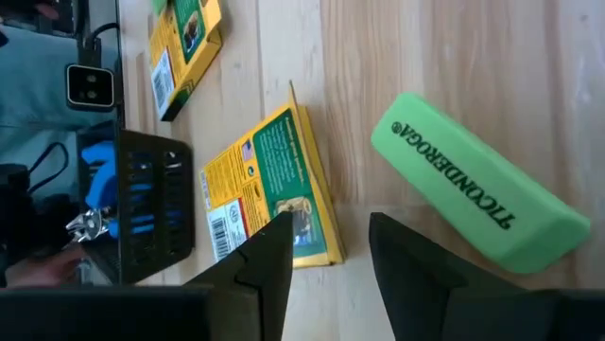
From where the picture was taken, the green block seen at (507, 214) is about 74mm away.
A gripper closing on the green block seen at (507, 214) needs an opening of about 21mm.
